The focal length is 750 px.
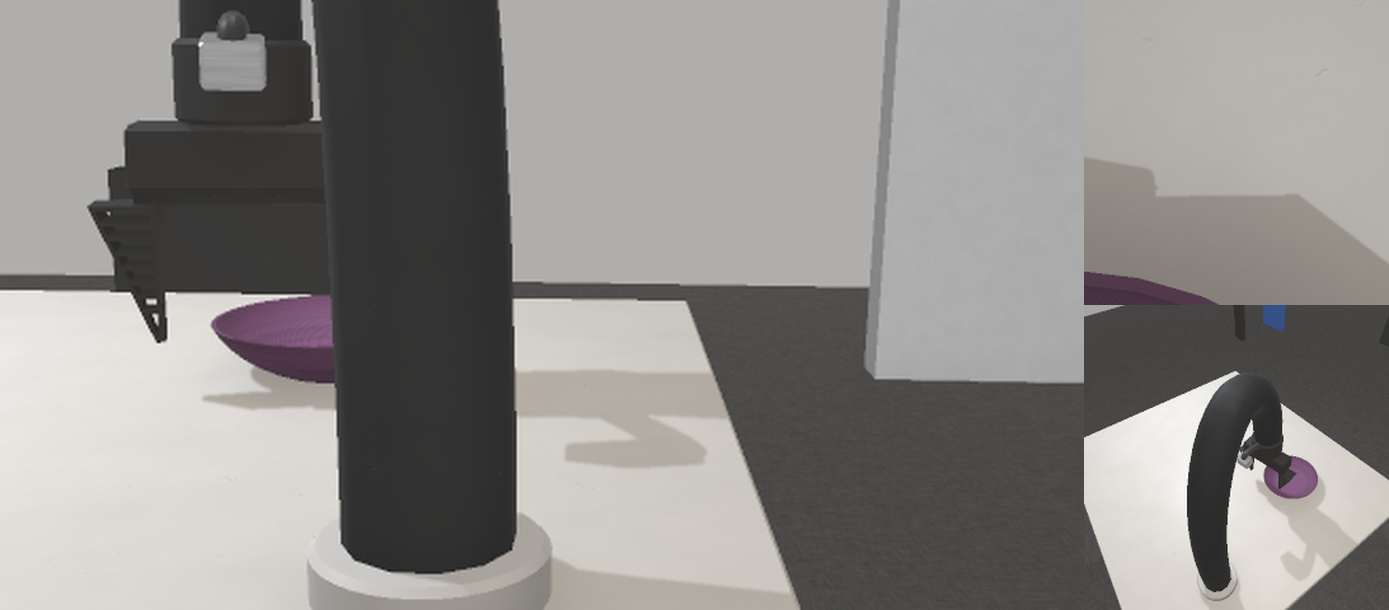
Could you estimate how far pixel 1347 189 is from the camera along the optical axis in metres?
0.180

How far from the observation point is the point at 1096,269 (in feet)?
0.619

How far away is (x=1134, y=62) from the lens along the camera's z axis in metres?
0.177

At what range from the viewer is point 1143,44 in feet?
0.578
